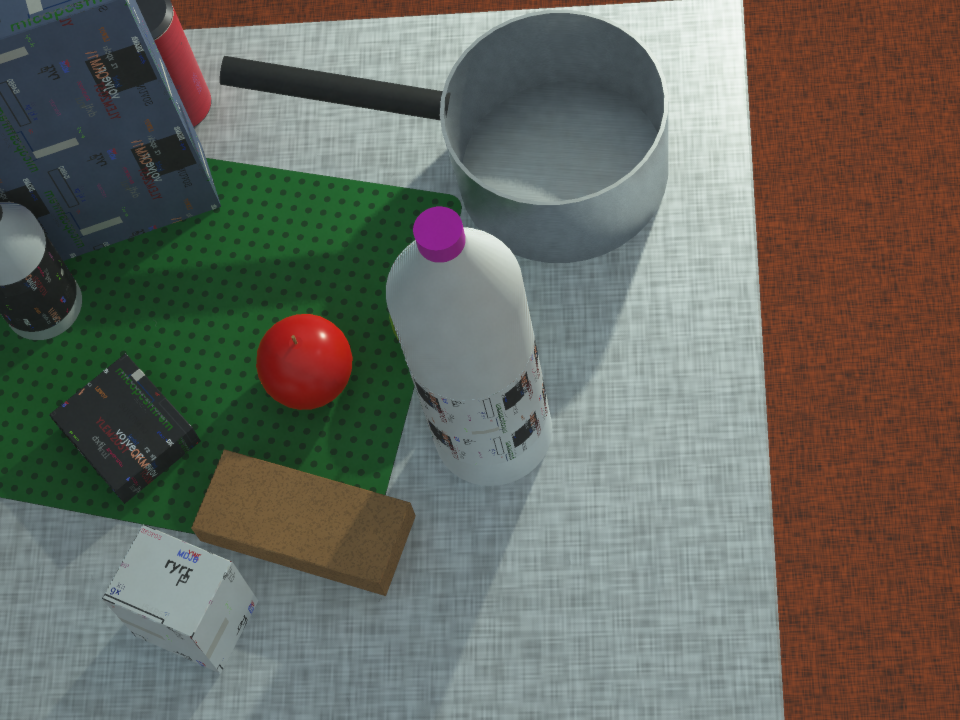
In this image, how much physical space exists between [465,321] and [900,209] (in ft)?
4.57

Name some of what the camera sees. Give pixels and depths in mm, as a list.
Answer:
- box (125, 428): 1494 mm

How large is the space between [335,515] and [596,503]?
0.19 metres

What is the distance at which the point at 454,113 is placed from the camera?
154.1 cm

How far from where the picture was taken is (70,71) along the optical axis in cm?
139.1

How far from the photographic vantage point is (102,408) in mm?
1504

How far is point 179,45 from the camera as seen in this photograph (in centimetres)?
154.8

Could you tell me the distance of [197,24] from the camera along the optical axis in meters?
2.77

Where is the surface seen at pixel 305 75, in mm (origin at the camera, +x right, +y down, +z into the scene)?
(-130, -213, 1507)

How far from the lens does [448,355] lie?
127.1cm

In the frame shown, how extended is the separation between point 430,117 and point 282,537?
0.33 metres

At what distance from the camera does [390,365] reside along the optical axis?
4.993ft

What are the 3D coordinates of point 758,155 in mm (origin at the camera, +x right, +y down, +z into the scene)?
(356, -262, 2581)

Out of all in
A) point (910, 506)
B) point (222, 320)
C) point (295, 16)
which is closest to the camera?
point (222, 320)

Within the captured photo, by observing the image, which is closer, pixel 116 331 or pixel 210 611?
pixel 210 611

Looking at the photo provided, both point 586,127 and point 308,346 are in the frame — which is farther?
point 586,127

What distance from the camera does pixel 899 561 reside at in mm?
2332

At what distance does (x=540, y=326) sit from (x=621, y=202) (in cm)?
11.5
